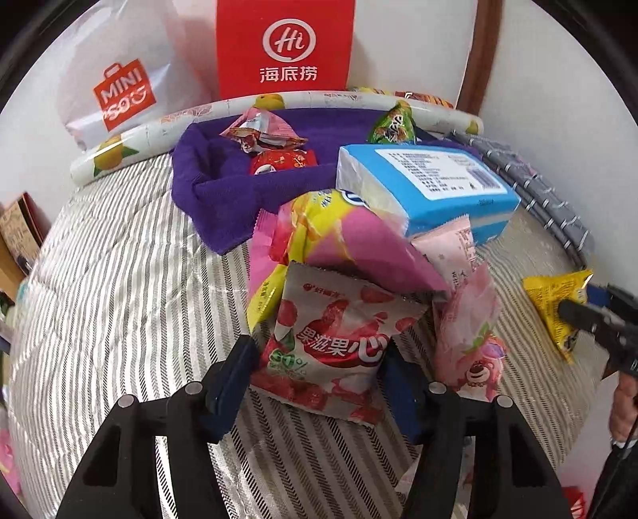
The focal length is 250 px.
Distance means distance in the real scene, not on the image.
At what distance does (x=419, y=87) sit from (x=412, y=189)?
2.018 ft

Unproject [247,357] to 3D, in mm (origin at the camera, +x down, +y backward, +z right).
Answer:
(35, -101, -29)

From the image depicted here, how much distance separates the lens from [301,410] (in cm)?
10.8

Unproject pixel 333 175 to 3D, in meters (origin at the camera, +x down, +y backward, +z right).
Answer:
(-0.082, -0.186, 0.015)

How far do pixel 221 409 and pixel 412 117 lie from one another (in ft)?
1.686

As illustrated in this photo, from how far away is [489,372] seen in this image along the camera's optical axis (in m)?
0.096

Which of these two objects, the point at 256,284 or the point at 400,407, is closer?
the point at 400,407

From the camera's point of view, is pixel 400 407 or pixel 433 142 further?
pixel 433 142

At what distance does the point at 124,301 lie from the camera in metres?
0.136

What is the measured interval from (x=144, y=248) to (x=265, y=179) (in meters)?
0.116

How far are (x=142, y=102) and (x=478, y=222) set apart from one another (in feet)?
1.418

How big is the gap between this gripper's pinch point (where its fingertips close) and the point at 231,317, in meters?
0.050

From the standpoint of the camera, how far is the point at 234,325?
0.134 m

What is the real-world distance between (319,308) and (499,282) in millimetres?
170

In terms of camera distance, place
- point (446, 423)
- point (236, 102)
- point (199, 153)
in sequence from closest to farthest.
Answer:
point (446, 423) < point (199, 153) < point (236, 102)

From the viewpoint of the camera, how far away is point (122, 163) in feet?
0.819

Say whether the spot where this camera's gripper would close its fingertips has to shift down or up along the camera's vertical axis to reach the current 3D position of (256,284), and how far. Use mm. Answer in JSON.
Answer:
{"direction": "up", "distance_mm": 31}

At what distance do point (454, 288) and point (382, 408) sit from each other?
0.079m

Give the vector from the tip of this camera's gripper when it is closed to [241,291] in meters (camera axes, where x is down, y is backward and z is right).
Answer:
(-0.026, -0.019, -0.046)

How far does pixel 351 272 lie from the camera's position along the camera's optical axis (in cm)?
9.7

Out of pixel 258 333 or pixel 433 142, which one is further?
pixel 433 142

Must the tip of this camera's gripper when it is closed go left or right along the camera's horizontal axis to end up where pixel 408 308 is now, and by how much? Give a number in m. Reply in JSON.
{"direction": "right", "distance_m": 0.039}

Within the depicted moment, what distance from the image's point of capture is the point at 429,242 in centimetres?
13.5

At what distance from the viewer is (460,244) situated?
136mm

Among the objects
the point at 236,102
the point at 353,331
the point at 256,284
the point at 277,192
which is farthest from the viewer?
the point at 236,102

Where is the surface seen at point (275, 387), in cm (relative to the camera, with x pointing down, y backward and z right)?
(5.1, -10.6, -1.8)

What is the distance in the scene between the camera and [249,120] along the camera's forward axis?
205 millimetres
